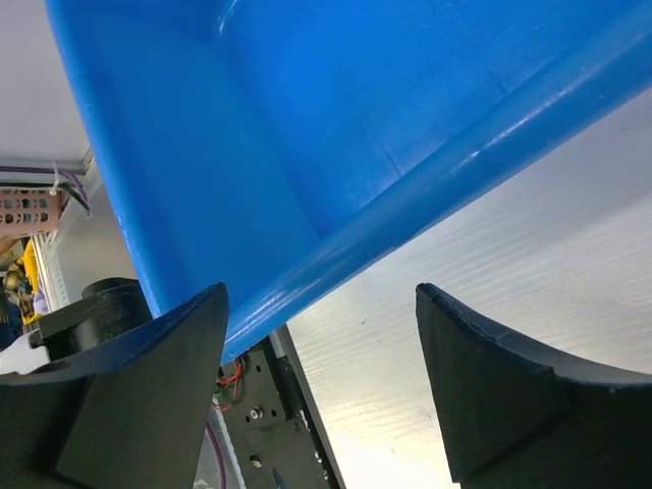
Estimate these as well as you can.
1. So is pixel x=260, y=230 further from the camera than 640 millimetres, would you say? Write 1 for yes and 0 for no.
0
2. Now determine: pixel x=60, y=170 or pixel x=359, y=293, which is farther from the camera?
Pixel x=60, y=170
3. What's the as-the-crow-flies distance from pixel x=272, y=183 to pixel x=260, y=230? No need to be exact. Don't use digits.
Forty-five millimetres
